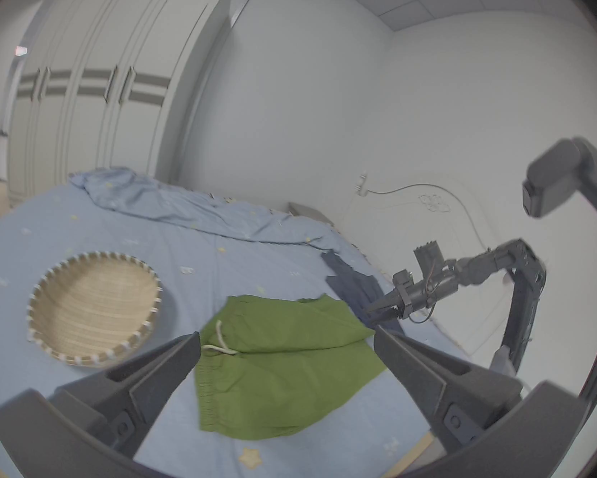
the spot at pixel (279, 333) depth ... 0.40 m
the spot at pixel (279, 333) → the spot at pixel (311, 104) length ... 1.93 m
estimated depth of the spot at pixel (132, 125) ... 0.78 m
deeper object, the spot at pixel (311, 104) vs the spot at pixel (446, 340) ... the spot at pixel (311, 104)
the spot at pixel (175, 149) ↔ the spot at pixel (340, 81) distance ... 1.70 m
the spot at pixel (272, 83) camera distance ... 1.37 m
